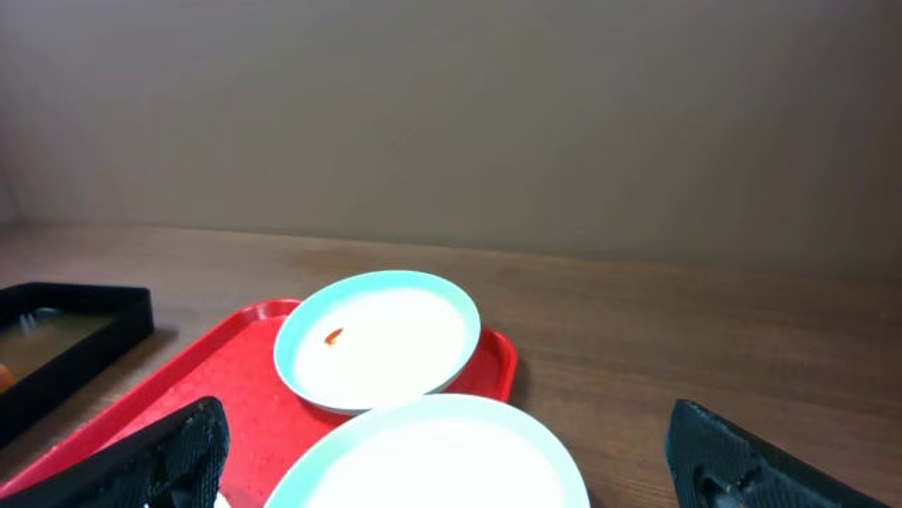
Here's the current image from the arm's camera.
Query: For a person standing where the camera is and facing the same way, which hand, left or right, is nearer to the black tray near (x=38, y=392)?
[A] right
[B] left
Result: [B] left
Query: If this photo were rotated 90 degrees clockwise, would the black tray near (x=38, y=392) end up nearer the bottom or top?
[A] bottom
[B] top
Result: [B] top
